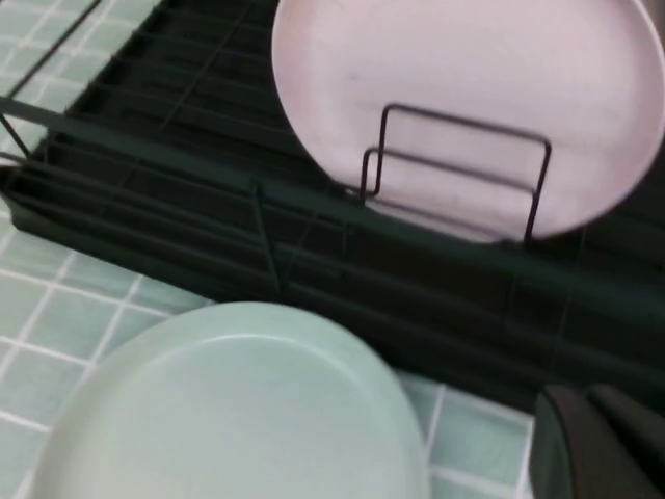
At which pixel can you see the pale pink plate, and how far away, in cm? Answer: <473, 99>, 35 cm
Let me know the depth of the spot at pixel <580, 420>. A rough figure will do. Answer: About 10 cm.
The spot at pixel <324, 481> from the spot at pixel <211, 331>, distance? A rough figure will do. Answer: About 11 cm.
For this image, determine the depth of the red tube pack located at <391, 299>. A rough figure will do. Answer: Not visible.
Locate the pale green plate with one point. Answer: <223, 411>
